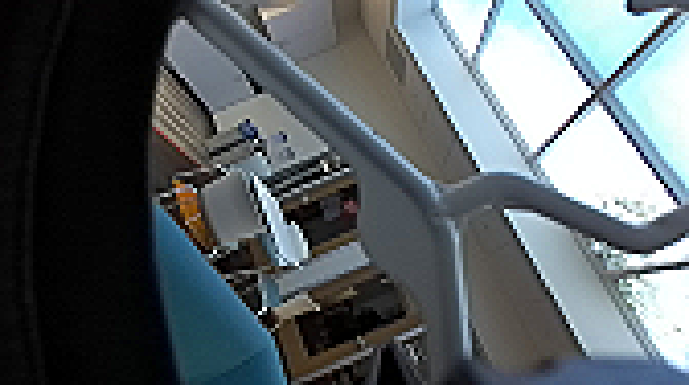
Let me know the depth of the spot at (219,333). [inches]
The camera sees the spot at (219,333) at a depth of 48.9 in.
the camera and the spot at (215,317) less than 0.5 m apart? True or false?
False.
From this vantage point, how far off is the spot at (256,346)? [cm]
In this image, the depth of the spot at (256,346) is roughly 139.6 cm.
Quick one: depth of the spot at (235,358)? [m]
From the viewpoint of this photo, the spot at (235,358) is 1.346 m away.
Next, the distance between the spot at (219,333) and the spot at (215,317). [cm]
The direct distance between the spot at (219,333) and the spot at (215,317) works out to 7.5 cm.
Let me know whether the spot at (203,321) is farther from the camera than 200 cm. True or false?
False.
